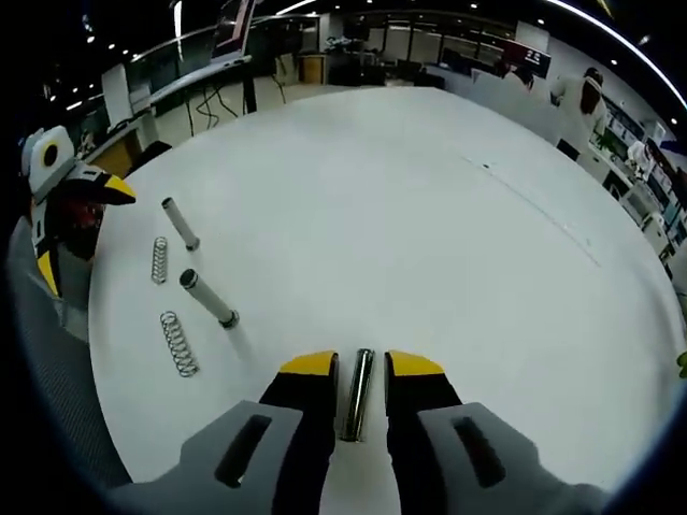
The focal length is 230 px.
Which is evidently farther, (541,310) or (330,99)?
(330,99)

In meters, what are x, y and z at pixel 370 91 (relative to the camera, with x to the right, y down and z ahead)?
(0.078, -0.515, 0.570)

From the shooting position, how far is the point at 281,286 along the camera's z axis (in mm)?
161

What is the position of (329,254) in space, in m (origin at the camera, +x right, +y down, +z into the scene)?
(-0.011, -0.003, 0.180)

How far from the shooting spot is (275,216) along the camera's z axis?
209mm

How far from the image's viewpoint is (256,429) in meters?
0.05

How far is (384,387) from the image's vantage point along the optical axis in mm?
117

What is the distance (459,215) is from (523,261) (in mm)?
83

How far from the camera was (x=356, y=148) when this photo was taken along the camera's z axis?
11.70 inches

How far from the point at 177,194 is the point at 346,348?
296mm

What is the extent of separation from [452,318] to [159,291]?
244 mm

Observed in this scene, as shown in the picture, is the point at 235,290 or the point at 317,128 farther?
the point at 317,128

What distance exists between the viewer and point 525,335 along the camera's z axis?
5.07 inches

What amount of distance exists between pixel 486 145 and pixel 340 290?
428 mm

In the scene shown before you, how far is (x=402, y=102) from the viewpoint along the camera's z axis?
49.5cm

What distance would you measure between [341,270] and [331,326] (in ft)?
0.15

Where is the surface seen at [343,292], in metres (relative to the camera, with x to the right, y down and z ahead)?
(0.000, 0.025, 0.159)

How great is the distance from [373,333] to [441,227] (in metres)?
0.12

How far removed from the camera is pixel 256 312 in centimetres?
14.8

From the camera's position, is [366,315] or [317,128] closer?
[366,315]

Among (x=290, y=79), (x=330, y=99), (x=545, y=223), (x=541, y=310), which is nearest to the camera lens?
(x=541, y=310)

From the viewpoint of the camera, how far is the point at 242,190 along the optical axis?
23.8cm

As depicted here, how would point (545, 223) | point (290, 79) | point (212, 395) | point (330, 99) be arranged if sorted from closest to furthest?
1. point (212, 395)
2. point (545, 223)
3. point (330, 99)
4. point (290, 79)
